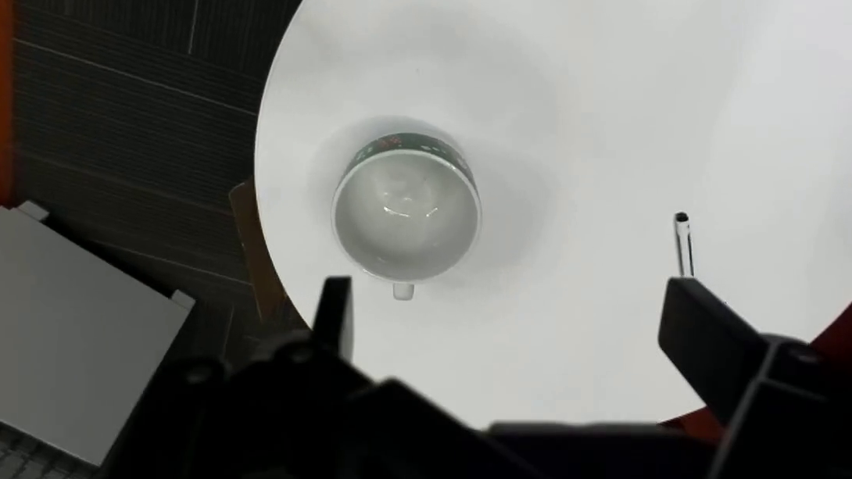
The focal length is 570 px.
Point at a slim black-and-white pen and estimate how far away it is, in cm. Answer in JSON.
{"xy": [683, 232], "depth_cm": 54.0}
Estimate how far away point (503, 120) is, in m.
0.50
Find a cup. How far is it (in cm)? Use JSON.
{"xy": [405, 206], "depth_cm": 52.6}
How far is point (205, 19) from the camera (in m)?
1.11
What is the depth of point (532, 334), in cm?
60.2
